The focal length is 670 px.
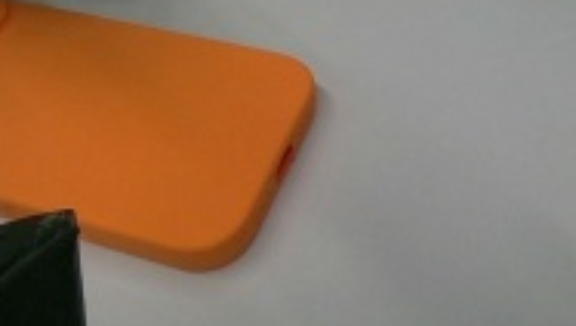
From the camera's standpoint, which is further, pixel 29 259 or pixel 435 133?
pixel 435 133

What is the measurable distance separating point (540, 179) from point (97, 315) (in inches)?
4.90

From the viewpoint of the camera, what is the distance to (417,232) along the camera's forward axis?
0.583 ft

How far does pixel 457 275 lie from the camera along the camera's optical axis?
168 mm

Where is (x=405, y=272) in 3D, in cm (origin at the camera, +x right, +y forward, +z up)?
(3.0, 17.0, -2.8)

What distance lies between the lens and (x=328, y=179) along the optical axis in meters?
0.192

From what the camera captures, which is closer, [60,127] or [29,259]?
[29,259]

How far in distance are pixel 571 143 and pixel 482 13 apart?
0.209 ft

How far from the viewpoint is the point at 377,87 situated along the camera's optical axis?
0.213 m

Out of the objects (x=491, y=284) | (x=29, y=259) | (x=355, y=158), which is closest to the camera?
(x=29, y=259)

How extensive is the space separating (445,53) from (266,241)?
0.091 metres

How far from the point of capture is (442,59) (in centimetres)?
21.9

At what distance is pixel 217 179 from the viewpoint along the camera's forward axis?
18.0 cm

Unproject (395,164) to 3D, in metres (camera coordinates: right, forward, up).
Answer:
(0.032, 0.193, -0.001)

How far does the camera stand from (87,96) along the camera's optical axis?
205 millimetres

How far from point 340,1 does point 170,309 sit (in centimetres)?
12.9

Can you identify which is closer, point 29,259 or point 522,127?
point 29,259

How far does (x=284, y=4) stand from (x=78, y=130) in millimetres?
90

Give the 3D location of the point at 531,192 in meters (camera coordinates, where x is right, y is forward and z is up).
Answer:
(0.068, 0.182, -0.008)

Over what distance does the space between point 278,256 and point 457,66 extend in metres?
0.090

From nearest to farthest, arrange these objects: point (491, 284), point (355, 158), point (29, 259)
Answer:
1. point (29, 259)
2. point (491, 284)
3. point (355, 158)

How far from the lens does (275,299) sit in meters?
0.169

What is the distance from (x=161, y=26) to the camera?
0.243 m
